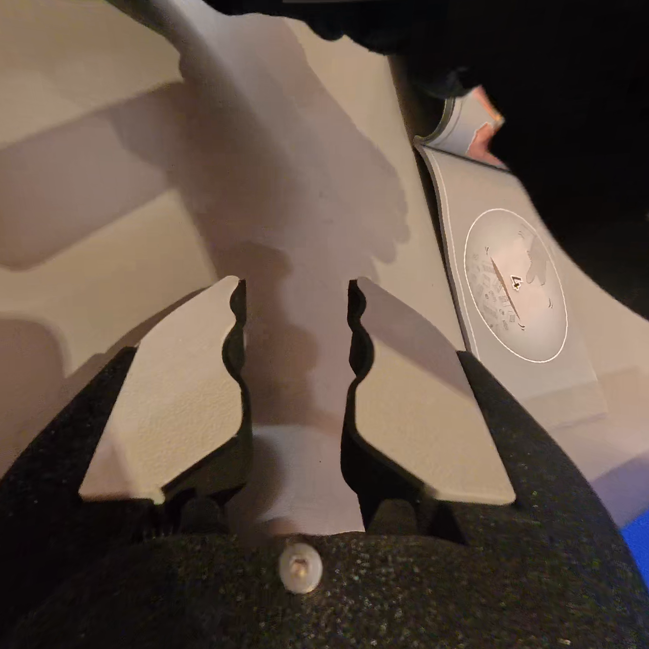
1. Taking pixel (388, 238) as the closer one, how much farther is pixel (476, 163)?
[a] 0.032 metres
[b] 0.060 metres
[b]
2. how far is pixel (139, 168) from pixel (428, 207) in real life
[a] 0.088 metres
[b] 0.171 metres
[b]
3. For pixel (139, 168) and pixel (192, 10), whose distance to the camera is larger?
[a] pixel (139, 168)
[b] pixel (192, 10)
[b]
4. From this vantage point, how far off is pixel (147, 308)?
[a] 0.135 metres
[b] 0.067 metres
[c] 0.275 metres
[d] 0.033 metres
[a]
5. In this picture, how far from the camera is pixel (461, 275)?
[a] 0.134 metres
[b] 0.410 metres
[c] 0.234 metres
[c]
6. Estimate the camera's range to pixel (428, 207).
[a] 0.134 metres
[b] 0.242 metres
[b]
